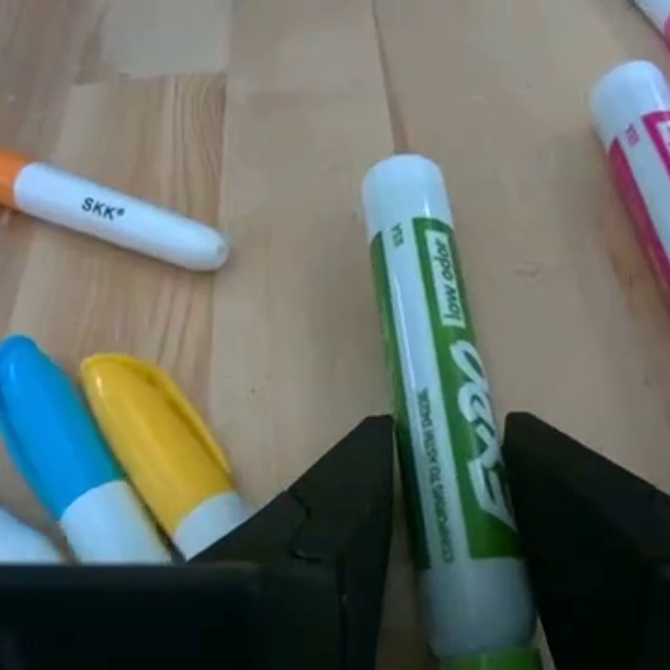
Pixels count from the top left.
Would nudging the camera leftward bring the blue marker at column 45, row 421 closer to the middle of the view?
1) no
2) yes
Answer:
2
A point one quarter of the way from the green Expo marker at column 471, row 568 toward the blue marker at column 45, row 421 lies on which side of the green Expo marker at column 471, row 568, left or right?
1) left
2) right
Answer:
1
